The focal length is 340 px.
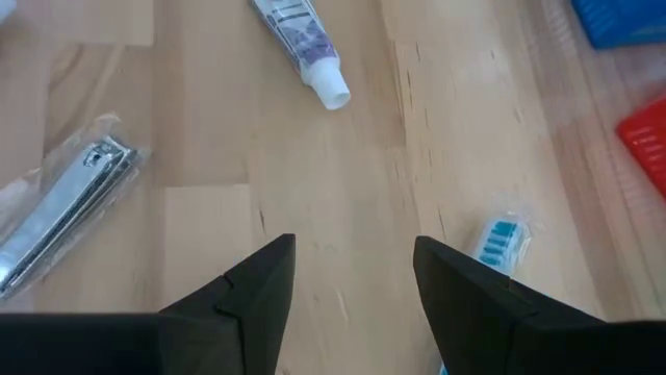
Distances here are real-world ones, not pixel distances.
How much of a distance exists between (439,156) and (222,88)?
0.432 feet

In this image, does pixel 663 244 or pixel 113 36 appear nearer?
pixel 113 36

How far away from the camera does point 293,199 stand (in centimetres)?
17.7

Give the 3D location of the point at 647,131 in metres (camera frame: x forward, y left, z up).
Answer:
(0.227, -0.215, 0.040)

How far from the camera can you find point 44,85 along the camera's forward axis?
16.2 centimetres

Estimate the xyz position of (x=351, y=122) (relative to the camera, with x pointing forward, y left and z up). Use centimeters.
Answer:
(19.7, -1.2, 3.9)

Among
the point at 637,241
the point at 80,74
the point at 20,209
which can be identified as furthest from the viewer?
the point at 637,241

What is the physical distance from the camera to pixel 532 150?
0.734 feet

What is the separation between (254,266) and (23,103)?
6.26 inches

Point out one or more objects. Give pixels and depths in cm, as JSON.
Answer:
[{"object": "small tube", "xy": [295, 42], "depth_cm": 18.0}]

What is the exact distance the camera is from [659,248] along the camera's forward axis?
22.9cm

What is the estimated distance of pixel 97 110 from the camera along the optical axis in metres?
0.165

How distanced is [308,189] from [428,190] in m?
0.071

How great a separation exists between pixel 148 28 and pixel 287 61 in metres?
0.076

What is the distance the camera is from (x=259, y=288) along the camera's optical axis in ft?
0.230

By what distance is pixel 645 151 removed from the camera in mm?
234

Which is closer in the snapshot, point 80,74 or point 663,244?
point 80,74

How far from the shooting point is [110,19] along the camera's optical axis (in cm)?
17.8
